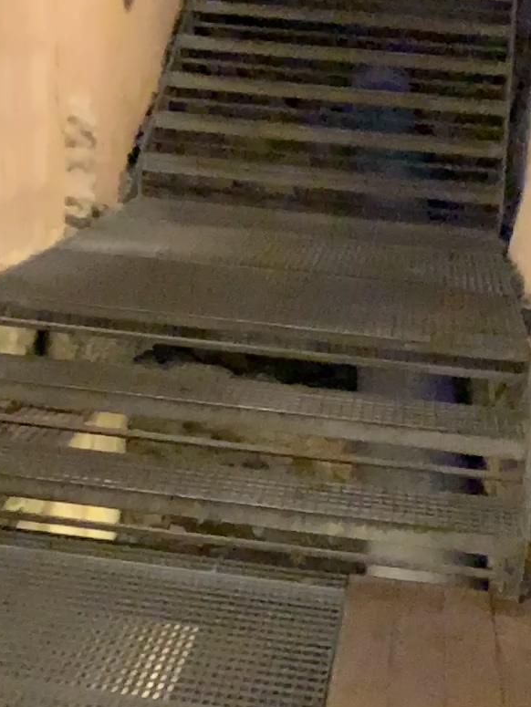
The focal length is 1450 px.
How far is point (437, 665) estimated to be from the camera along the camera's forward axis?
3155 millimetres

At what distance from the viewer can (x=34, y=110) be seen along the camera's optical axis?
4.97 metres

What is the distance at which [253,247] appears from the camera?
16.0 ft

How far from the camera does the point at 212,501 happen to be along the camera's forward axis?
368 cm

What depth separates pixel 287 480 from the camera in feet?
12.3

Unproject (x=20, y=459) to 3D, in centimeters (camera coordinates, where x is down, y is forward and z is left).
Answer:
(29, 386, 66)

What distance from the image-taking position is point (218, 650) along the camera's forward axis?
3.12 metres

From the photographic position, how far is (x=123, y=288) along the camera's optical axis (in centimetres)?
437

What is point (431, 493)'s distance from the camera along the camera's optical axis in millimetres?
3724

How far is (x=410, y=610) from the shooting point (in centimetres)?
344
